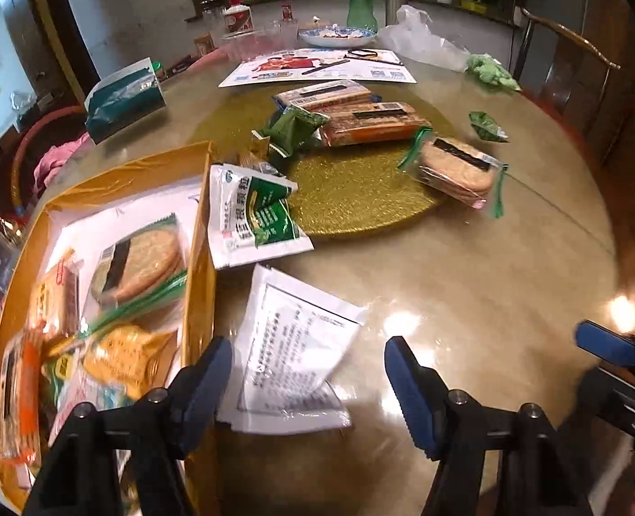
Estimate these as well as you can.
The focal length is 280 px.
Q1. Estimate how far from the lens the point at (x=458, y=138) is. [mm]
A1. 278 mm

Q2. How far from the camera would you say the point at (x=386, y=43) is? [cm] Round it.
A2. 47 cm

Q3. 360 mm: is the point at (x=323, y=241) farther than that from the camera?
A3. no

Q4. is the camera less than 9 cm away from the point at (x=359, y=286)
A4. no

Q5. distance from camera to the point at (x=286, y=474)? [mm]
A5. 135 mm

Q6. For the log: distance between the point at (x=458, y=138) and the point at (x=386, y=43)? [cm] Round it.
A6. 38 cm

